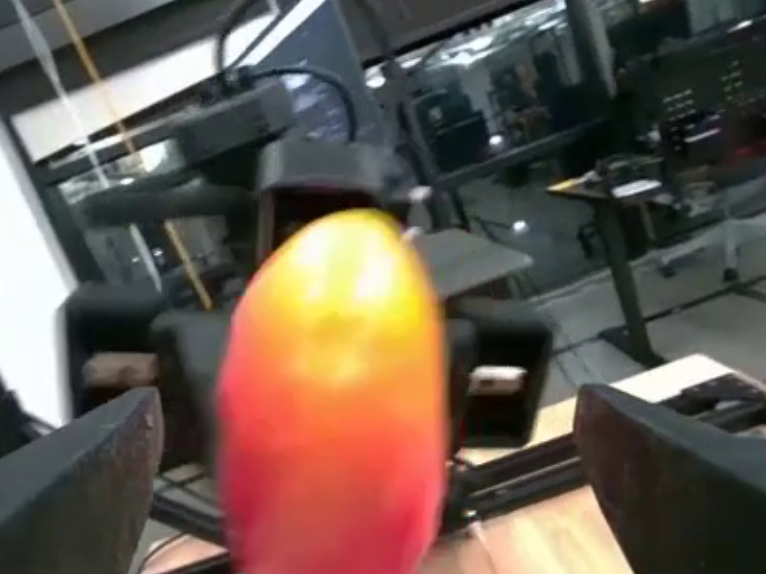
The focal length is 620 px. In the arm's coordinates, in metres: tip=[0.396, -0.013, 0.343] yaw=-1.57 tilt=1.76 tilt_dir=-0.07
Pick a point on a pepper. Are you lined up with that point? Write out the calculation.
Pepper: pixel (336, 409)
Going straight down, the gripper lands at: (379, 409)
Gap right in the image ≈ -0.007 m
Gap up in the image ≈ -0.001 m
Image right, in the arm's axes = (cos(yaw), sin(yaw)) = (cos(-1.57), sin(-1.57)) = (0.001, -1.000)
Image up, in the arm's axes = (-sin(yaw), cos(yaw)) = (1.000, 0.001)
Move = gap right · image right + gap up · image up = -0.007 · (0.001, -1.000) + (-0.001) · (1.000, 0.001) = (-0.001, 0.007) m
New position = tip + move = (0.396, -0.013) + (-0.001, 0.007) = (0.395, -0.006) m
Length of the move = √((-0.001)² + 0.007²) = 0.007 m
Lined up (within 0.02 m)? 0.007 < 0.02, so yes
